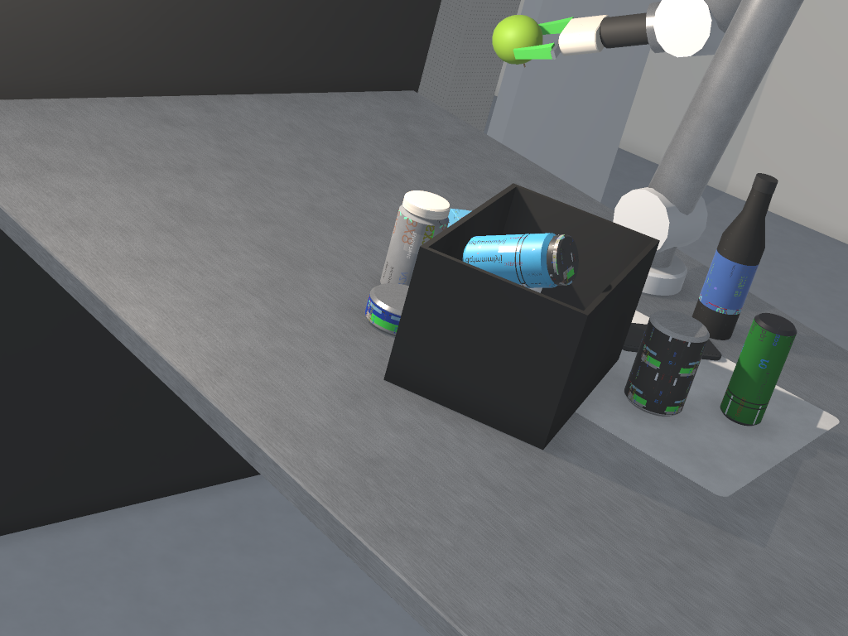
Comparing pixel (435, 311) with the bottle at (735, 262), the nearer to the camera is pixel (435, 311).
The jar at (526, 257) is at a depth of 5 feet.
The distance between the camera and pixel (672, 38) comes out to 7 feet.
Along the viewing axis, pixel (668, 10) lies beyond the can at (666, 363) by 1 foot.
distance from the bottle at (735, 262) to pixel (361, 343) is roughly 2 feet
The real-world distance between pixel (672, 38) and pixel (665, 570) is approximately 3 feet.
